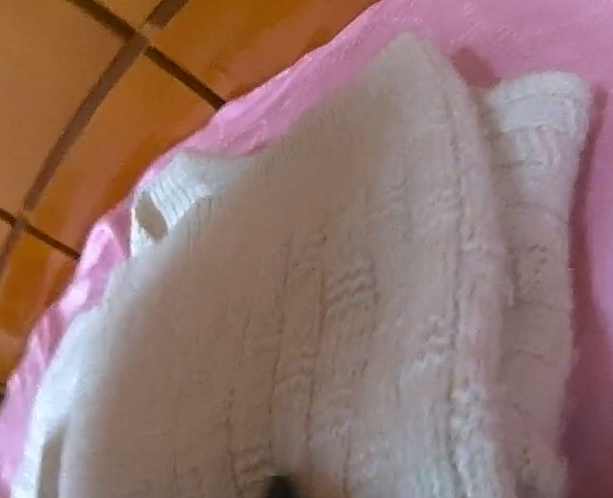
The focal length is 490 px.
Operator: What's the distance to point (94, 113) from the camera position? I need it in centimetres. Just the number.
Robot: 54.2
Operator: What's the camera's distance to point (424, 260)? I need it in centimetres. Just the number.
Robot: 12.2
Operator: 50cm: is point (149, 322) farther than that from the camera?
Robot: no
Operator: Report the point-to-point distance between point (428, 278) and point (554, 60). I need it in centimetres. Just the number.
Robot: 13.0
Operator: Which lies at a shorter distance from the camera: point (449, 206) or point (554, 60)?
Robot: point (449, 206)
Operator: Need depth of point (331, 397) from the camera. I need it in centimetres. Just the number.
Robot: 12.0
Operator: Depth to point (428, 278), please. I need it in centimetres. Just the number.
Robot: 11.7
